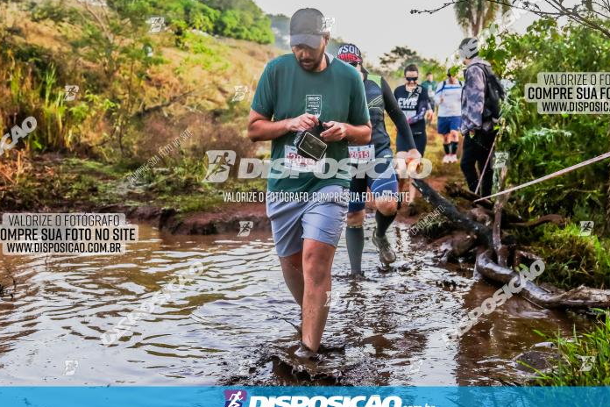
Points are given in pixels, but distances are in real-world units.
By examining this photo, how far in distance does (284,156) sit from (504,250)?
3405mm

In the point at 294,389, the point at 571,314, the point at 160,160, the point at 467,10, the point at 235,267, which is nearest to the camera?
the point at 294,389

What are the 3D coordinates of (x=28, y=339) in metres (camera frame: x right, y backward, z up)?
(-1.98, -5.41, -0.97)

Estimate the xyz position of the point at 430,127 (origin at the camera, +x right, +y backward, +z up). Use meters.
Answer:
(4.52, -26.44, 2.72)

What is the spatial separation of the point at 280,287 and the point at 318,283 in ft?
8.76

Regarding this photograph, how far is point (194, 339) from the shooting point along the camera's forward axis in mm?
5461

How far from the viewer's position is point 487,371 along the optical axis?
4709mm

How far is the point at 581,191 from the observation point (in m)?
7.98

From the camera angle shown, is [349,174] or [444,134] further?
[444,134]

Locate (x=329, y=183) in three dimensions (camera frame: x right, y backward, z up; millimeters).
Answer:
(158, -4683, 125)

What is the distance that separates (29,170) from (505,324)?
9053 mm

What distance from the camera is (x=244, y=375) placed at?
184 inches

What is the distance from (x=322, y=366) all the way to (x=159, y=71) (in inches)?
676

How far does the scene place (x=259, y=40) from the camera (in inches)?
1136

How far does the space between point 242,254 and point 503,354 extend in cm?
449

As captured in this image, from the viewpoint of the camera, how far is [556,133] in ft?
26.6

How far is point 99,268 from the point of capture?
7.98 meters

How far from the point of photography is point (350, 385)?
4438mm

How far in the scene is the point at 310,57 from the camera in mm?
4611

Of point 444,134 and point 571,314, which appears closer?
point 571,314

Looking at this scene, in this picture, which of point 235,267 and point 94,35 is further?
point 94,35

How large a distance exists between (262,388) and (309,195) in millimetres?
1207

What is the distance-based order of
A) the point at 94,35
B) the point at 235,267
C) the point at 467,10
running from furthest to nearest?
1. the point at 467,10
2. the point at 94,35
3. the point at 235,267
